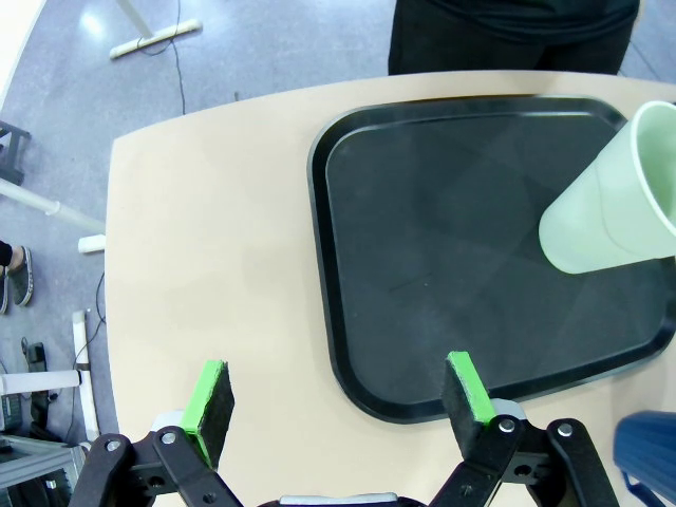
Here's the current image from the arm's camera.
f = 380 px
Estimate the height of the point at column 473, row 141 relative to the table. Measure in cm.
The point at column 473, row 141 is 0.0 centimetres above the table.

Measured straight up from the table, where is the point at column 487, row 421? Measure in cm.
The point at column 487, row 421 is 19.9 centimetres above the table.

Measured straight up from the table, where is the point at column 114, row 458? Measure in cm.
Measured up from the table, the point at column 114, row 458 is at 22.1 centimetres.

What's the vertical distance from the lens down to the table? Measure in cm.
The lens's height over the table is 30.7 centimetres.

